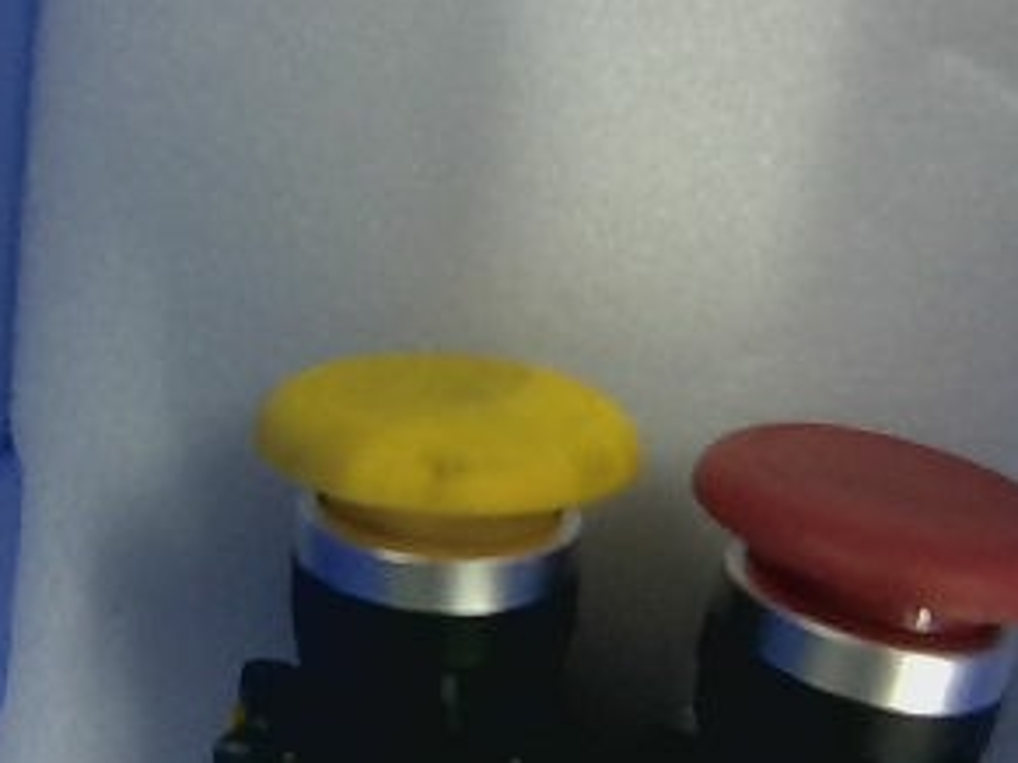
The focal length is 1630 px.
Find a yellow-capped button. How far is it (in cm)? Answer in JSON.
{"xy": [432, 449], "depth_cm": 16.1}
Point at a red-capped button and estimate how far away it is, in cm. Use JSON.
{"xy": [872, 530], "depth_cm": 15.6}
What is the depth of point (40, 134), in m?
0.179
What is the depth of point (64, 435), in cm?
18.7
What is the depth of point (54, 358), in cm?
18.5
